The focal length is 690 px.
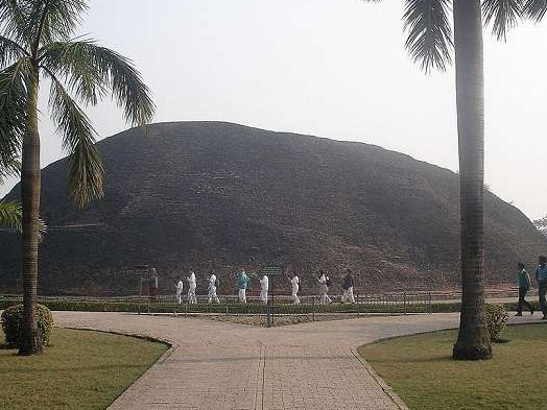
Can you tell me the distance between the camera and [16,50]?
47.2ft

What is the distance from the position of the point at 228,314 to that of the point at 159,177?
3049 centimetres

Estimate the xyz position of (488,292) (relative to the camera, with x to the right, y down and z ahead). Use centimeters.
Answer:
(1309, 535, 4229)

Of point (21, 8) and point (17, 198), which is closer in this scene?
point (21, 8)

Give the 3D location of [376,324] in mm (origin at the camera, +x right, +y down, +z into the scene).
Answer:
(3269, 3818, 21993)

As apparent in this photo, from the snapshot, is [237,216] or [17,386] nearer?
[17,386]

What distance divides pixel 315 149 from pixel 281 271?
137 ft

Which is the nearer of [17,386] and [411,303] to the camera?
[17,386]

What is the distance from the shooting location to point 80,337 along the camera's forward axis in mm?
18268

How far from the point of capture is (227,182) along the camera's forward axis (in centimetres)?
5489

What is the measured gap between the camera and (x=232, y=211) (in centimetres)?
5109

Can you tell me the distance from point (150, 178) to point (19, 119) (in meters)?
43.9

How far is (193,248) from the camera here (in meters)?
46.6

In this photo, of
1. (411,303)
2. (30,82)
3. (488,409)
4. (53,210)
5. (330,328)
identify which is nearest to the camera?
(488,409)

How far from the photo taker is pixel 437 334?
18836mm

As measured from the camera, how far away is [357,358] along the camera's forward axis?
45.0ft

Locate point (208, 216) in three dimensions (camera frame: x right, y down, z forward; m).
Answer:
(-4.76, 0.84, 50.29)

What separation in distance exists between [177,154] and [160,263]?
55.9 ft

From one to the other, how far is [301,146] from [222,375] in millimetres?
51519

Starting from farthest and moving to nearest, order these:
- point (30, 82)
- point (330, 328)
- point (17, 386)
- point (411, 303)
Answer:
point (411, 303), point (330, 328), point (30, 82), point (17, 386)

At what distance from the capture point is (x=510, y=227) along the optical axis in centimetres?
5803

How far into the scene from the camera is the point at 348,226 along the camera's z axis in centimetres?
5190

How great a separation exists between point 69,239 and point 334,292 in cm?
1895
